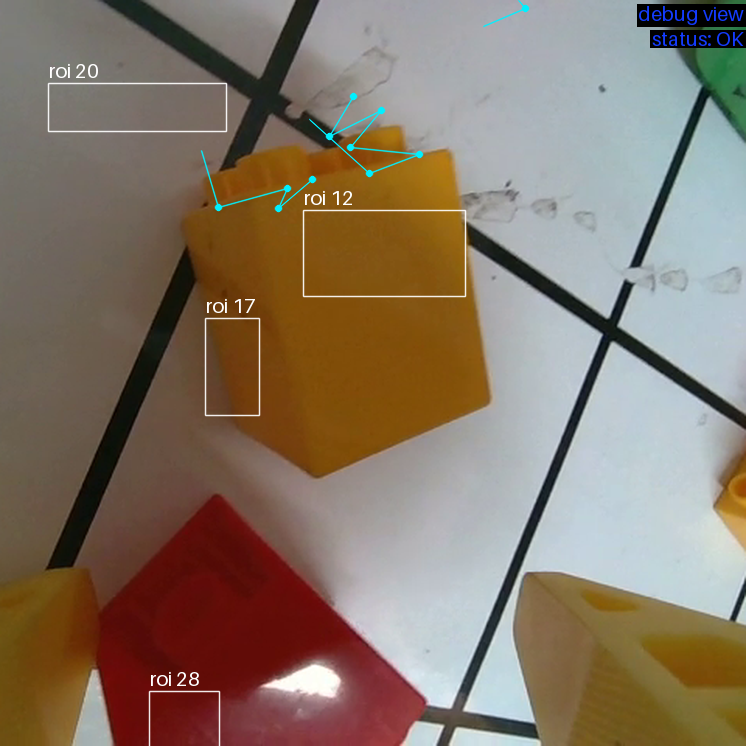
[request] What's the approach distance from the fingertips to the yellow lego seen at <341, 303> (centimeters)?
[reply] 0.8 cm
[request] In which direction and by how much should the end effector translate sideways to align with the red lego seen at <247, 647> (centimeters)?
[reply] 0.9 cm to the left
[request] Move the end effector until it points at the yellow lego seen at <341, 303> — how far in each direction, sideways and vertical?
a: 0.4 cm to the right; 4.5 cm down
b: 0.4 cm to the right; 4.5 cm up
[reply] b
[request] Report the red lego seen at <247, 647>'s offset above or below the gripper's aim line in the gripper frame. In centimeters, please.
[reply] 0.6 cm down
